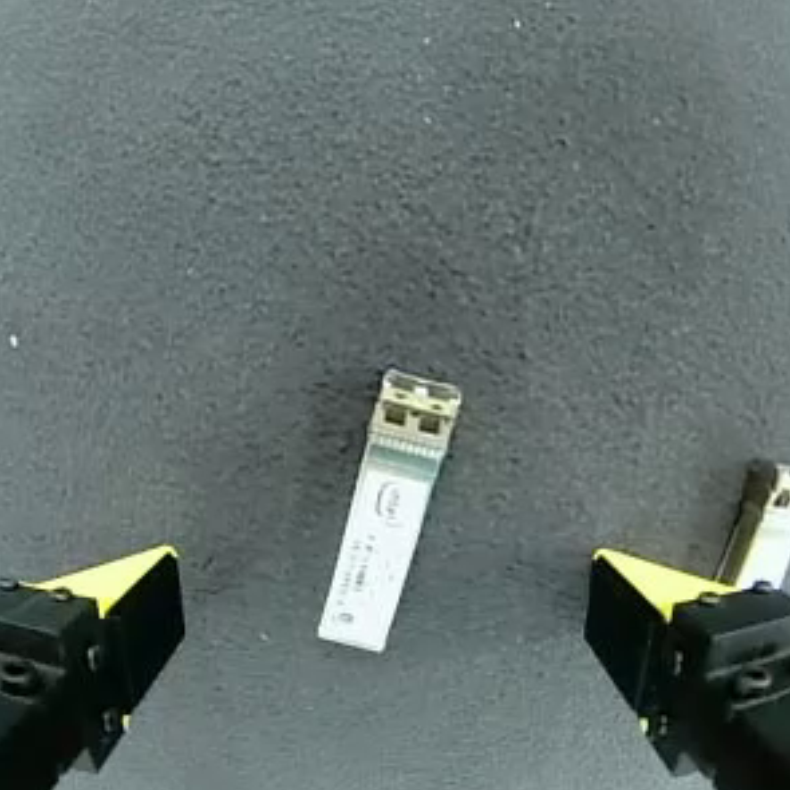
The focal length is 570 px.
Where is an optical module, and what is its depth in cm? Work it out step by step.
Position in the image: (389, 547)
Endpoints: (352, 502), (421, 522)
Span in the image = sqrt((421 - 352)^2 + (522 - 502)^2) = 72 px
Physical span: about 1.4 cm
Depth = focal length * physical span / span in the image = 570 * 1.4 / 72 = 11.1 cm
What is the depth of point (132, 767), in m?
0.12
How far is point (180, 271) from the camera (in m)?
0.11
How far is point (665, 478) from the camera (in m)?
0.11
